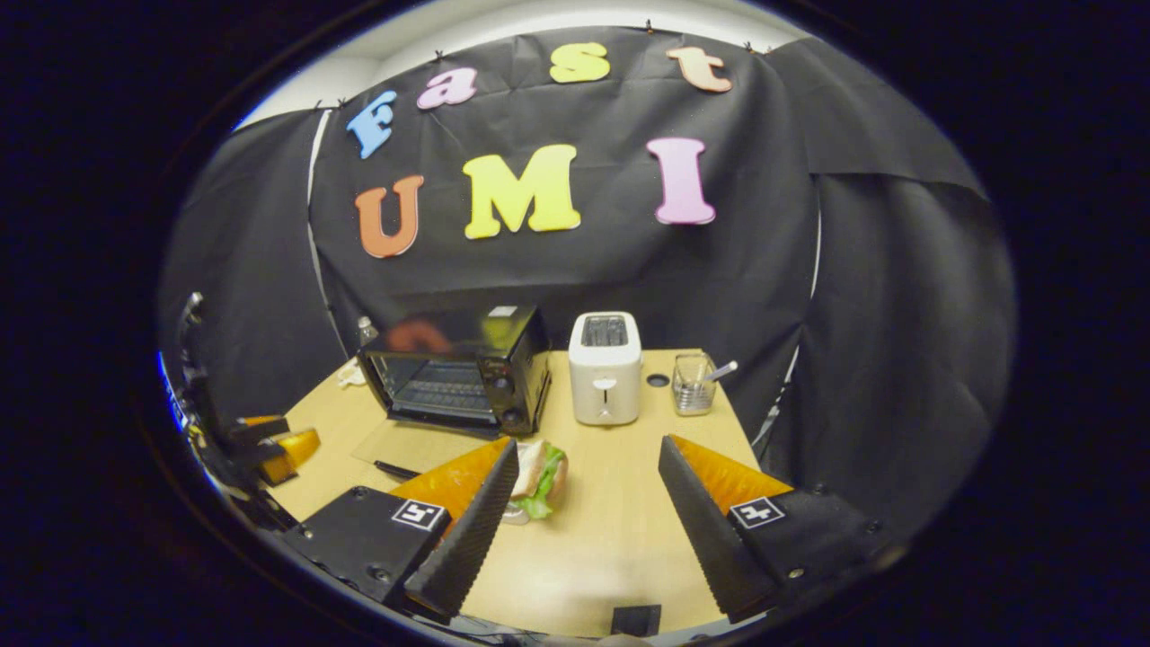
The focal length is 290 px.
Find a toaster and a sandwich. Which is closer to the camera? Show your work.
Toaster: pixel (605, 351), depth ≈ 46.3 cm
Sandwich: pixel (541, 479), depth ≈ 29.8 cm
Compare the depths: 29.8 < 46.3
Closer to the camera: sandwich
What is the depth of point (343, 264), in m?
0.878
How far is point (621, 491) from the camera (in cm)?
35.8
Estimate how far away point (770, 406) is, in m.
0.883
